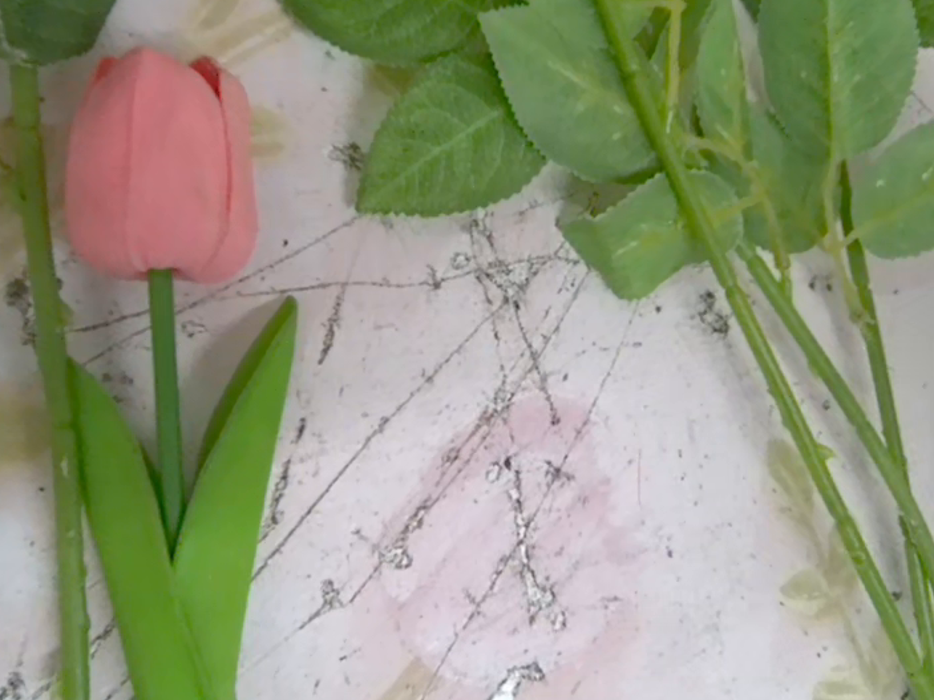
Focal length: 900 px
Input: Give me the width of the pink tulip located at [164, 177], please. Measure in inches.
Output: 1.3in.
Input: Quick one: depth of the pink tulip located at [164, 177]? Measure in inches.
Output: 6.6in.
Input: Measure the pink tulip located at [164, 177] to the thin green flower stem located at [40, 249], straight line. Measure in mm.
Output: 32mm.
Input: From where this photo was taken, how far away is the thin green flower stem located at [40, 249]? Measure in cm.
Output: 17.8cm.
